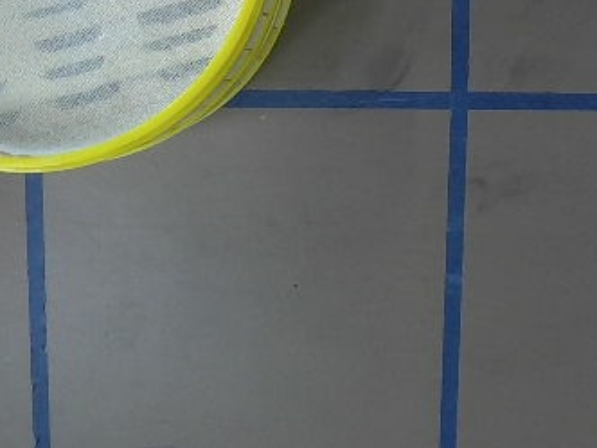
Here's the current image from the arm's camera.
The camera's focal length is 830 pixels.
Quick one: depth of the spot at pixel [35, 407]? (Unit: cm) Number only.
52.4
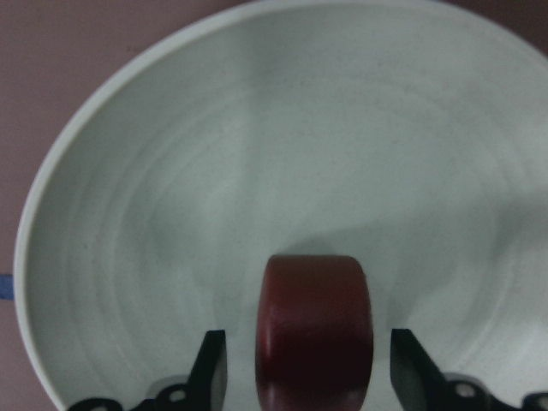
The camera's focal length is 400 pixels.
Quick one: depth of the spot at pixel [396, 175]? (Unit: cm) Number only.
13.9
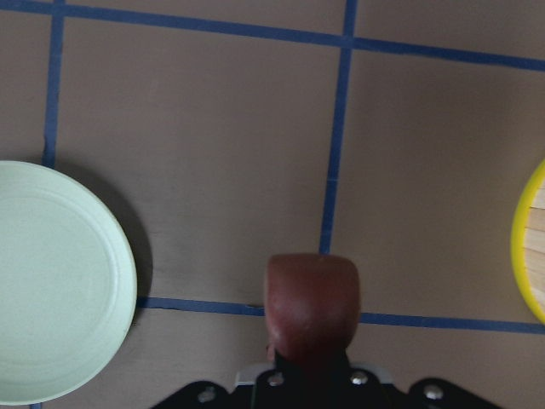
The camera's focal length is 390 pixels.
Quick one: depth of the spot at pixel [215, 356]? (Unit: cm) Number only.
35.7
